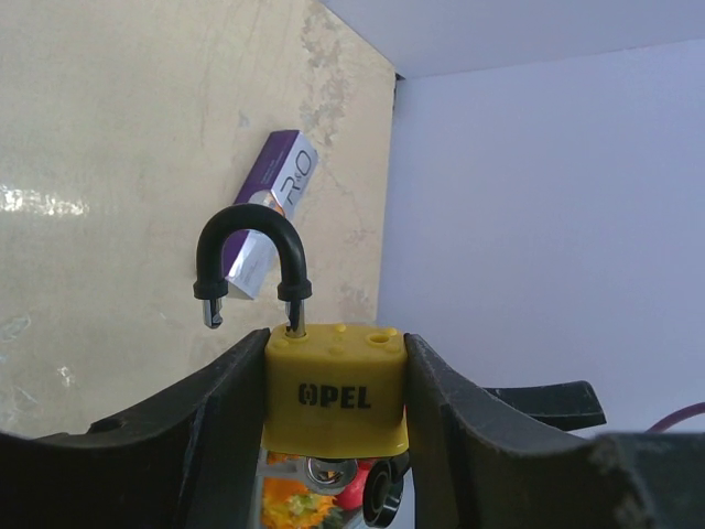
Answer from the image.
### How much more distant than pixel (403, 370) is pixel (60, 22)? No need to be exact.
7 inches.

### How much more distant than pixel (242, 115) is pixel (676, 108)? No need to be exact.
5 inches.

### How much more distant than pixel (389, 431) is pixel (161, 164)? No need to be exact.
10 inches.

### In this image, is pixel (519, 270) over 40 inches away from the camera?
No.

